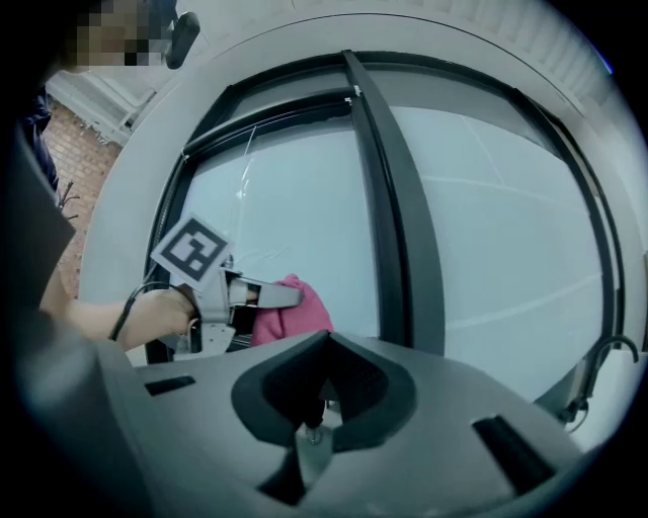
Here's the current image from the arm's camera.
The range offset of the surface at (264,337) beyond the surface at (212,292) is two inches.
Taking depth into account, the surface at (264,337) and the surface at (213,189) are twenty-four inches apart.
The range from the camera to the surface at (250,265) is sixteen inches.
